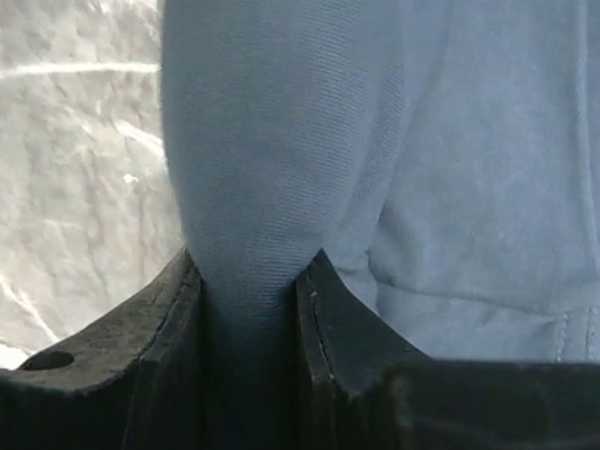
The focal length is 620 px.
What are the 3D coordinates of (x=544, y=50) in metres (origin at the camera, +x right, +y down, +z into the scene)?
(0.064, -0.046, 0.161)

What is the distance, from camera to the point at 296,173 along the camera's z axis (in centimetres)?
11.4

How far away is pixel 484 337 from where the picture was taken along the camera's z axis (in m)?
0.18

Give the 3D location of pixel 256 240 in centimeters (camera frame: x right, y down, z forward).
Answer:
(-0.8, 0.3, 11.5)

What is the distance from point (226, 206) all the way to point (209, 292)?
0.66 inches

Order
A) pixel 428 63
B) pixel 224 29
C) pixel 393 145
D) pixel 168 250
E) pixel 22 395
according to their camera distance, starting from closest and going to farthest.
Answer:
pixel 22 395 < pixel 224 29 < pixel 393 145 < pixel 428 63 < pixel 168 250

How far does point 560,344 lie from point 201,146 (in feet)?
0.40

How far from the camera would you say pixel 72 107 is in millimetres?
173

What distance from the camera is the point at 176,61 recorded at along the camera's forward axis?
114 mm

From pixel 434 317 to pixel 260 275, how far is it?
0.271ft

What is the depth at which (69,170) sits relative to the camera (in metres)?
0.18

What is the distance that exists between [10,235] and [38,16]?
0.07 m

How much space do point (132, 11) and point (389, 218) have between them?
0.302ft

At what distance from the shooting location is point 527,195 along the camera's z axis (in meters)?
0.17

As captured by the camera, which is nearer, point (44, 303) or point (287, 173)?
point (287, 173)

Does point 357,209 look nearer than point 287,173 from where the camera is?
No

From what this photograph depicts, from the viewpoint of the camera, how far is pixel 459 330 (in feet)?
0.59

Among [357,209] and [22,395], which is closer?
[22,395]

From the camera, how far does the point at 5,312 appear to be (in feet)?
0.62

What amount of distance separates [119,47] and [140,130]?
2.4cm

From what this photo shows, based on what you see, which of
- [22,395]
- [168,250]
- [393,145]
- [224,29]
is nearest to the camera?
[22,395]

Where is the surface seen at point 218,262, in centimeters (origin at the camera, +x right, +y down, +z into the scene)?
(-1.6, 0.7, 11.8)

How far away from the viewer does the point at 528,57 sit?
161 millimetres
